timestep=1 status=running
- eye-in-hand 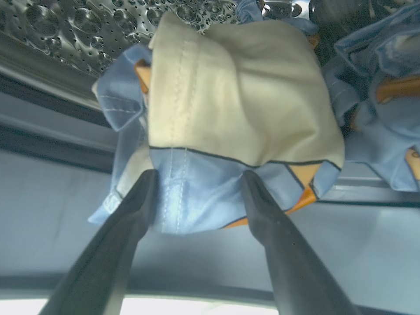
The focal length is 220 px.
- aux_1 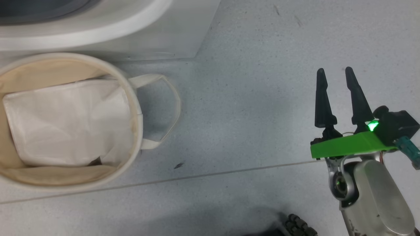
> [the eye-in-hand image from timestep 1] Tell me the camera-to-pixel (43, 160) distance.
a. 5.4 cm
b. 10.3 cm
b
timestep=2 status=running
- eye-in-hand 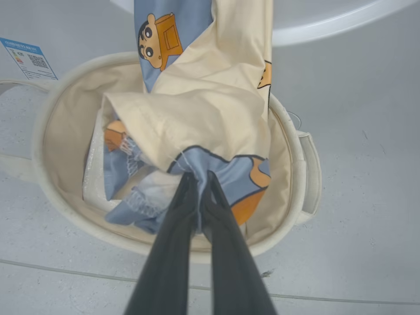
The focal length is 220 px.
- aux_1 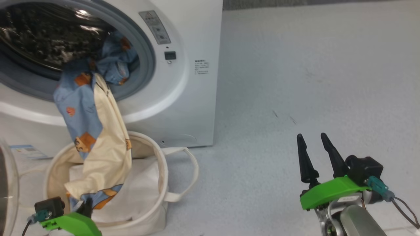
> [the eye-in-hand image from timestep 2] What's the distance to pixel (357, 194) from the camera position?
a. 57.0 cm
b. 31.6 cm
a
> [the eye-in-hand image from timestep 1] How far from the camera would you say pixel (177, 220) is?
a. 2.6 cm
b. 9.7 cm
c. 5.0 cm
b
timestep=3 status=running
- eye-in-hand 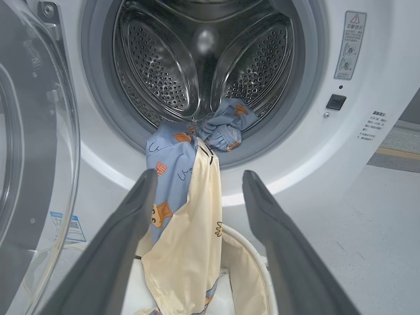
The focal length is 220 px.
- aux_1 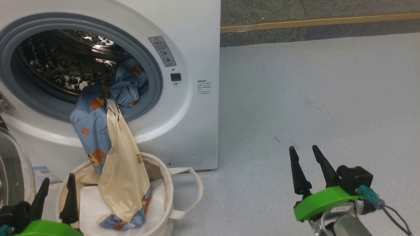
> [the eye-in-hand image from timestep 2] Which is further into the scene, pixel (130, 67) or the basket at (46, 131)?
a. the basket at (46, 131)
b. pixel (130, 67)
b
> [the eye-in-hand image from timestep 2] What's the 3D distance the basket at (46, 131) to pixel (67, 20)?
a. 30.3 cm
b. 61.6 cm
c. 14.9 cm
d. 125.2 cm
c
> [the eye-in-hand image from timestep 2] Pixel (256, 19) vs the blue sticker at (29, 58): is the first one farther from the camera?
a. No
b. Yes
a
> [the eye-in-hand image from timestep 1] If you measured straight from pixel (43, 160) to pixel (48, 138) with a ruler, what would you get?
1.2 cm
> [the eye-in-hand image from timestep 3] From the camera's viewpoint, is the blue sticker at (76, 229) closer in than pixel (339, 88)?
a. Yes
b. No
b
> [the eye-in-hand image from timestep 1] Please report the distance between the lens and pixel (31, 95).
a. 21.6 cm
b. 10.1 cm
b
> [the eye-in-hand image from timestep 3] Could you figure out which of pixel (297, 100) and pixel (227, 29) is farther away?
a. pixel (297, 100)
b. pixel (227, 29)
b
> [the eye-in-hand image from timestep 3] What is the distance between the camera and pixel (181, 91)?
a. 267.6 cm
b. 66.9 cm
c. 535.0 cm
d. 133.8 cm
b
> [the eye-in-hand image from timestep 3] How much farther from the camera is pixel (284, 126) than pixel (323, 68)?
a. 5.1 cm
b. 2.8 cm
a
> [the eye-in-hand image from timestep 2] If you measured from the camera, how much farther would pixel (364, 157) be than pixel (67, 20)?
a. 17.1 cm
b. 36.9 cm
b
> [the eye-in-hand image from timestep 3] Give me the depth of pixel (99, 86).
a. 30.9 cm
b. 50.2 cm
a
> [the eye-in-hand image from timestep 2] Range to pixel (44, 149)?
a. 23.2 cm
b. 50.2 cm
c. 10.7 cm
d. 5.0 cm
a
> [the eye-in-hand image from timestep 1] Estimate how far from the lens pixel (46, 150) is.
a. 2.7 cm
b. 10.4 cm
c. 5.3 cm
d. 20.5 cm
b
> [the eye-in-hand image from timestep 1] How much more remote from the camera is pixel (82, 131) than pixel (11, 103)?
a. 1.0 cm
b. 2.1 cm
b
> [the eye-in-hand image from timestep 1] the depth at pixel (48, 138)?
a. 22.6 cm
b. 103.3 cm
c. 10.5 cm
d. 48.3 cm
c
